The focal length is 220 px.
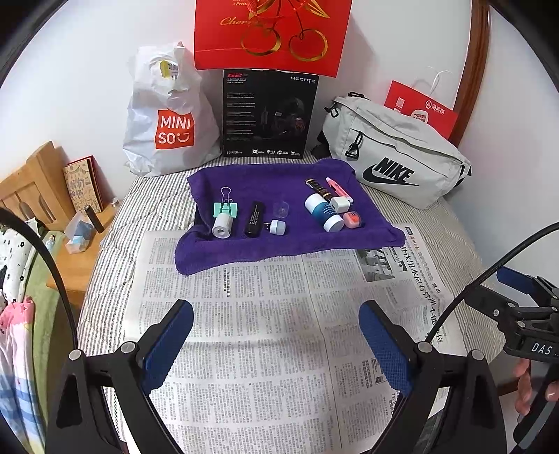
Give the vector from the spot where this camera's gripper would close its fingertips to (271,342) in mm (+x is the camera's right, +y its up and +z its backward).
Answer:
(-6, -88, -114)

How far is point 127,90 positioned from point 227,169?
418 mm

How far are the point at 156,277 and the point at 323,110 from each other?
0.572 m

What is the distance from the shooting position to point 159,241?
326mm

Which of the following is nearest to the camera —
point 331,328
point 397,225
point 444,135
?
point 331,328

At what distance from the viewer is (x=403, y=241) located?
36.8 centimetres

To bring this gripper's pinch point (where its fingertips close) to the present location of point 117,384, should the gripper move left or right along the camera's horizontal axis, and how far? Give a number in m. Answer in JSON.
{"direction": "left", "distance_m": 0.051}

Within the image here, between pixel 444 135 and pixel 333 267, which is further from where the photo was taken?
pixel 444 135

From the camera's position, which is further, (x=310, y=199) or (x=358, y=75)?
(x=358, y=75)

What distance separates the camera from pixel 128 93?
1.254ft

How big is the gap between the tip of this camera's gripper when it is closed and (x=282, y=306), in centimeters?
16.0

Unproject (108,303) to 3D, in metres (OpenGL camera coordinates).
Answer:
(-0.257, -0.093, -0.246)

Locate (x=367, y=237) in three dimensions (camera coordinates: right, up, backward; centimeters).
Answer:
(15.5, 0.9, -34.2)

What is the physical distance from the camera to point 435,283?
1.051 ft

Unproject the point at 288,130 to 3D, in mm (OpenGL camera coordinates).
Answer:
(31, 273, -470)

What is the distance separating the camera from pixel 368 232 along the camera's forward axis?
13.26 inches

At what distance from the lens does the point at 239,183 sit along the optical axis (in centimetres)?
43.1

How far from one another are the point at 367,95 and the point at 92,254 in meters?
0.947

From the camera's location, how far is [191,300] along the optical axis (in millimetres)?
273

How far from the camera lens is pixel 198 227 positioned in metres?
0.313

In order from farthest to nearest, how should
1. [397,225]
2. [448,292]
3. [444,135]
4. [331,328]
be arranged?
[444,135] > [397,225] > [448,292] > [331,328]

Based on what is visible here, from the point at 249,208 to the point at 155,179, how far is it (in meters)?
0.262

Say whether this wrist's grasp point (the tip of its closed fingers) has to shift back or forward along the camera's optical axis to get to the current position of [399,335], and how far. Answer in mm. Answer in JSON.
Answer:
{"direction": "back", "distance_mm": 57}

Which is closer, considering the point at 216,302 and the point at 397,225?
the point at 216,302

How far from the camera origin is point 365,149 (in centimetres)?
42.8

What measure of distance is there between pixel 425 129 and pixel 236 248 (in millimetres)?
520

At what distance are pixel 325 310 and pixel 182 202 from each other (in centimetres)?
33.2
